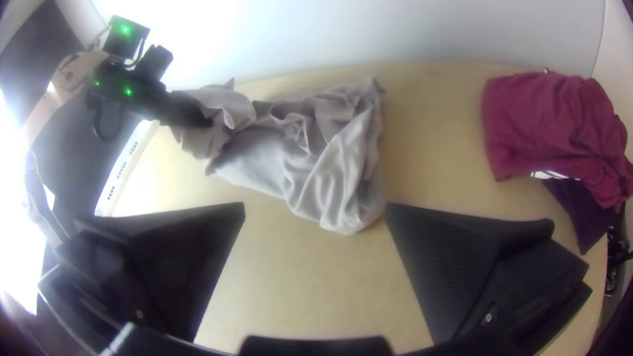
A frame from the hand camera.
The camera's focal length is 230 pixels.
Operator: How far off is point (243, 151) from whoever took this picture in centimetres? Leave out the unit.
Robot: 35.0
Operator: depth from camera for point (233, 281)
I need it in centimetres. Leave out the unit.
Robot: 27.9
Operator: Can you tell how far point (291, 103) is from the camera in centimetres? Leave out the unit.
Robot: 34.5
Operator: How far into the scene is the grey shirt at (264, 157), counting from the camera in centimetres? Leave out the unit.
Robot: 34.0
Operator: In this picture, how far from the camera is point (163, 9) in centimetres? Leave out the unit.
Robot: 52.7
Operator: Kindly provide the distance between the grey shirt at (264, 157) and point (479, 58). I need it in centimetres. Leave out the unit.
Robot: 54.7
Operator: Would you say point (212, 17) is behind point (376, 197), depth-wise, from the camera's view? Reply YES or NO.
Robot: YES
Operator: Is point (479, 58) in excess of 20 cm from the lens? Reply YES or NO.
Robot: YES
